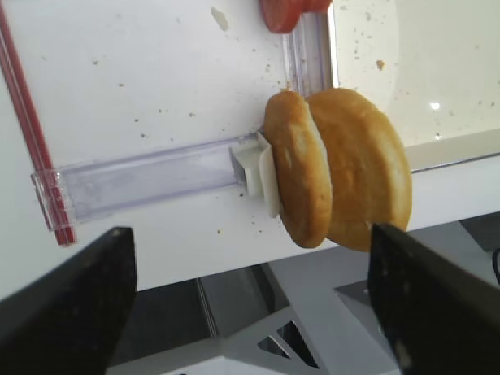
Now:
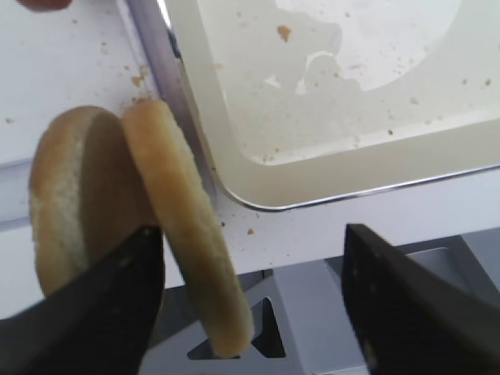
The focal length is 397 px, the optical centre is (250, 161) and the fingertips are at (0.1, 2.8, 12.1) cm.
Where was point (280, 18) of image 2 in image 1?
[378, 55]
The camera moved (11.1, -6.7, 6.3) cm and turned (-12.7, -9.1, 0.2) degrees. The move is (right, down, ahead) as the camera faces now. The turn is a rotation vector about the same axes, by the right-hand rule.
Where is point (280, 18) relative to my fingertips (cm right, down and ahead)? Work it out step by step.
Same point in image 1: (378, 55)
Lens distortion: small
Corrected for the turn = (378, 55) rotated by (12.7, 9.1, -0.2) degrees = (468, -60)
Disparity in x = 468 - 280 = 188 px
Pixels from centre = 468 - 250 = 218 px
Depth = (focal length × move right - pixels from centre × move ahead) / disparity = (397 × 11.1 - 218 × 6.3) / 188 = (4406.7 - 1373.4) / 188 = 3033.3 / 188 = 16.1 cm
Right of the camera = (x - centre x) × depth / focal length = (280 - 250) × 16.1 / 397 = 1.2 cm
Down from the camera = (y - centre y) × depth / focal length = (18 - 161) × 16.1 / 397 = -5.8 cm
Offset = (right, down, depth) - fingertips = (1.2, -5.8, 16.1) - (0.1, 2.8, 12.1) = (1.1, -8.6, 4.0) cm
If I closed now, would that point be between the fingertips? no
